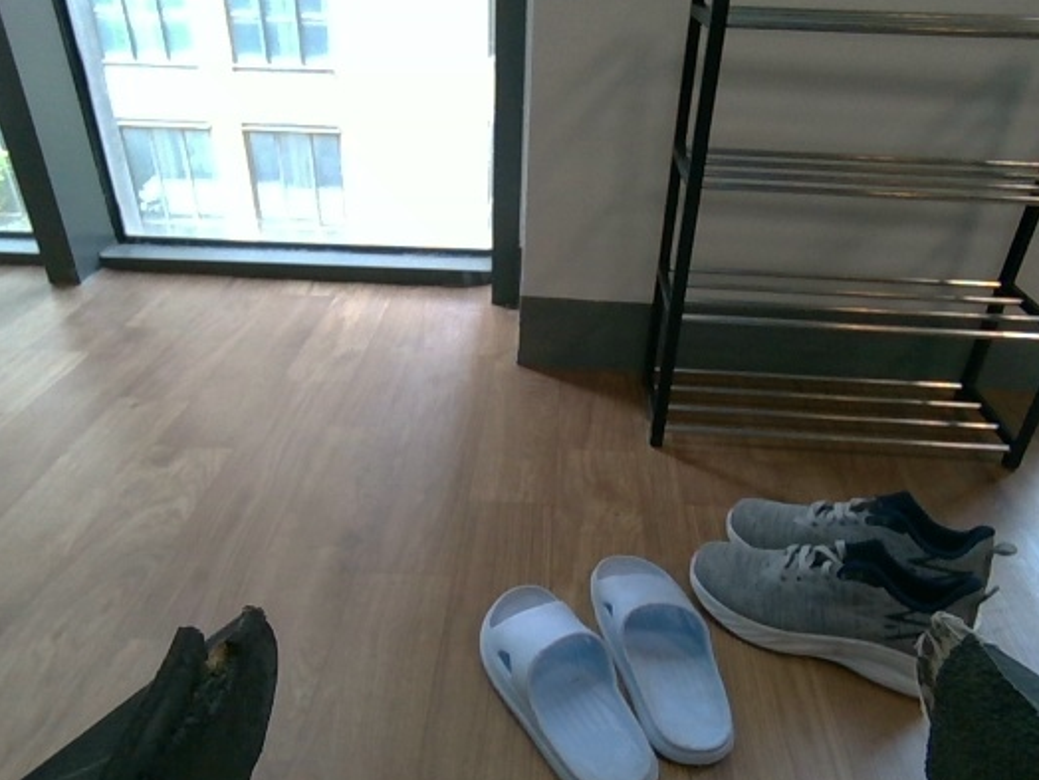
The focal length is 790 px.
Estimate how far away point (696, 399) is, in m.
1.20
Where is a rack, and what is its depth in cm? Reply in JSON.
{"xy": [948, 413], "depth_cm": 116.9}
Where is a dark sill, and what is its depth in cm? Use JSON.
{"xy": [353, 264], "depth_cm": 165.3}
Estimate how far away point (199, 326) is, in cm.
143.6
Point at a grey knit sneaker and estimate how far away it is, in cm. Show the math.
Position in the image: (843, 606)
Edges: (812, 655), (849, 544)
Size in the image = sqrt((849 - 812)^2 + (655 - 544)^2) = 117 px
Actual size ≈ 11.0 cm
Depth = focal length * actual size / size in the image = 790 * 11.0 / 117 = 74.3 cm
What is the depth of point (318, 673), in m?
0.73
